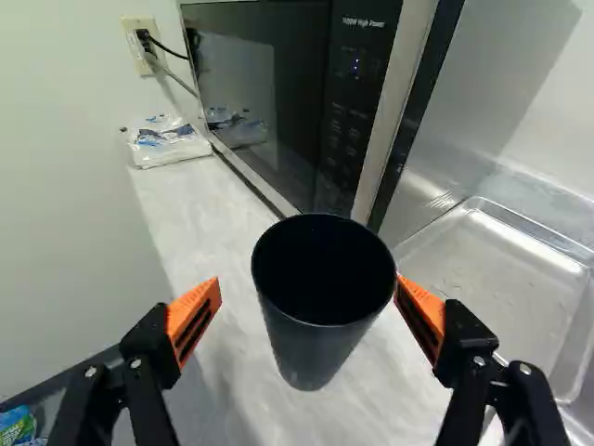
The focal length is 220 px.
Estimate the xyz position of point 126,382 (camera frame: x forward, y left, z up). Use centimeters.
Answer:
(9.5, 7.8, -6.5)

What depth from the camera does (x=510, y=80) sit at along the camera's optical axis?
0.238 metres

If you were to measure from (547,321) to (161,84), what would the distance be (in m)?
0.894

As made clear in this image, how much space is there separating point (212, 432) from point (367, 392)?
15.4 centimetres

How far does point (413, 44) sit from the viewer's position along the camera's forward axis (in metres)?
0.131

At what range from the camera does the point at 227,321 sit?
10.85 inches

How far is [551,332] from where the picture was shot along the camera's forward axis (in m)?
0.275

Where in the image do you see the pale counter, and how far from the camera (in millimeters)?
(210, 228), 393 millimeters

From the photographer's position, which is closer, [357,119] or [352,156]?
[357,119]

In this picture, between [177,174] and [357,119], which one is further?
[177,174]

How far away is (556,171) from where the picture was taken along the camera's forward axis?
1.287ft

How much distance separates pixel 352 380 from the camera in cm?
23.5

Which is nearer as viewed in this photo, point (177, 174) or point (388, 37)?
point (388, 37)

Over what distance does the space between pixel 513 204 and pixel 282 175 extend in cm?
46.7

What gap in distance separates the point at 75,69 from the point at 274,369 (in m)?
0.714

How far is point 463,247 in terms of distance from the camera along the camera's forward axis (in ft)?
1.268

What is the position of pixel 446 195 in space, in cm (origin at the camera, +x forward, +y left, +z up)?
(34.9, -22.3, 5.9)

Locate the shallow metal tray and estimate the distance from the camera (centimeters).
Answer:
(492, 264), 36.1 centimeters

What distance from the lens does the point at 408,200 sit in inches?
10.06
